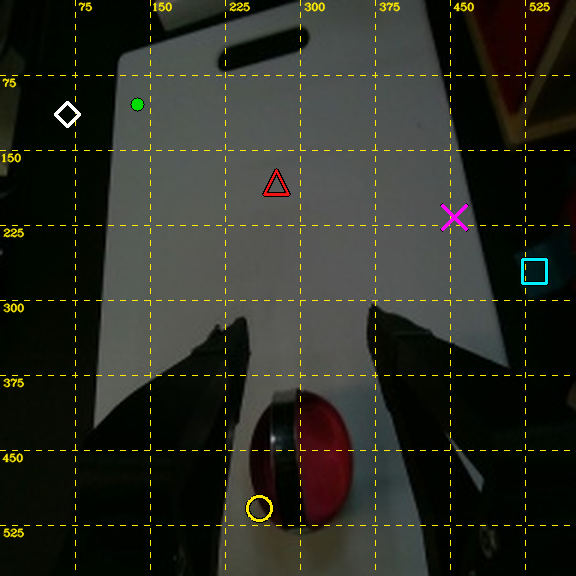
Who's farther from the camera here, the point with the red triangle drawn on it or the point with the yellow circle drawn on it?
point with the red triangle drawn on it
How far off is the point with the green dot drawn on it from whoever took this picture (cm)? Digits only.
31.8
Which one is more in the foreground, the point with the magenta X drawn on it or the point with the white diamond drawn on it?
point with the magenta X drawn on it
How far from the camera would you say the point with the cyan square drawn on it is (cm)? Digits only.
21.3
